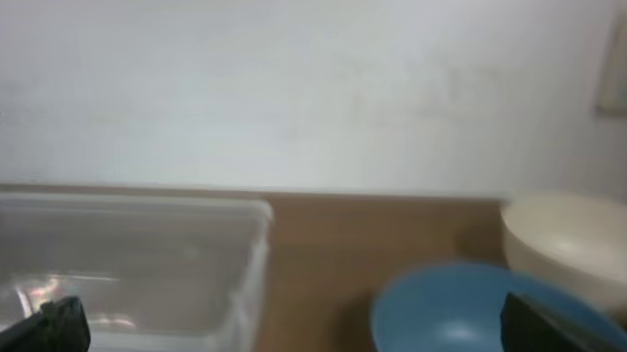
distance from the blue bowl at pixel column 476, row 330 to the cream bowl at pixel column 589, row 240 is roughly 22.3 cm
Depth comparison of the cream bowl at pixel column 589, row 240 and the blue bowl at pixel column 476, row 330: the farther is the cream bowl.
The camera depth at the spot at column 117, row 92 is 62.1 cm.
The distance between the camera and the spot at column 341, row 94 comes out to 60.3 cm.
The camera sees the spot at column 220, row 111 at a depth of 62.4 cm.
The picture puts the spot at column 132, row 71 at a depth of 60.7 cm.
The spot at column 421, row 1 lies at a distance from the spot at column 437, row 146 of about 20.7 cm.
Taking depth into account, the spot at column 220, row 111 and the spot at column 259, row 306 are 35.0 cm apart.
